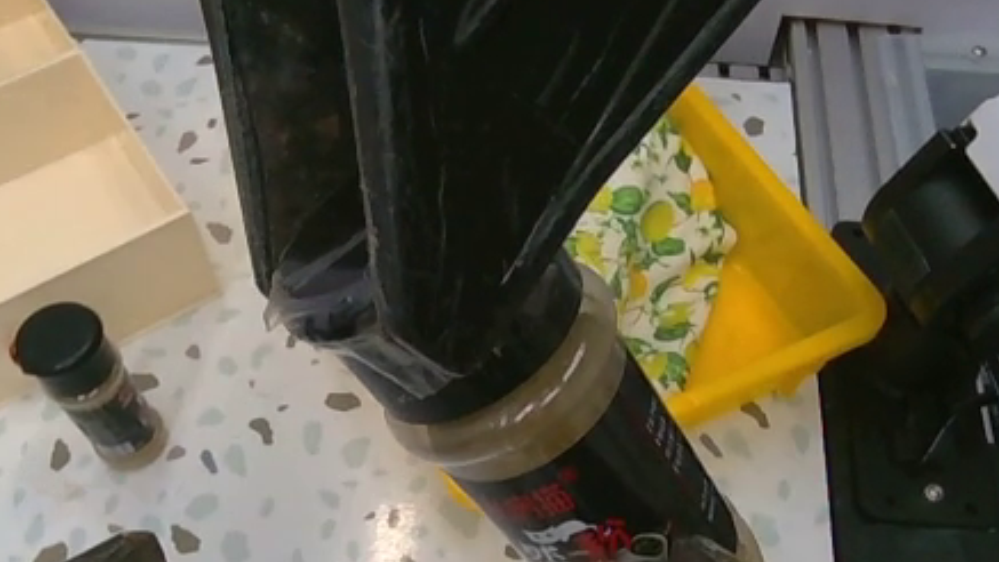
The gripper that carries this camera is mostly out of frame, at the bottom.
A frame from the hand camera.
Q: How much does the wrist need to advance for the fingertips to be even with the lemon-print cloth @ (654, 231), in cm? Round it.
A: Around 35 centimeters forward.
Q: Which direction, left or right, aligns the end effector with the lemon-print cloth?
A: Looks like right.
